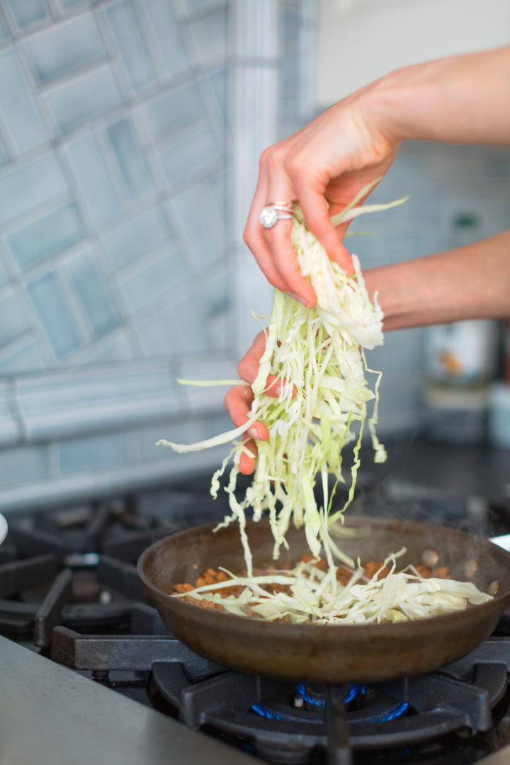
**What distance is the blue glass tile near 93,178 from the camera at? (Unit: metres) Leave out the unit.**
1.050

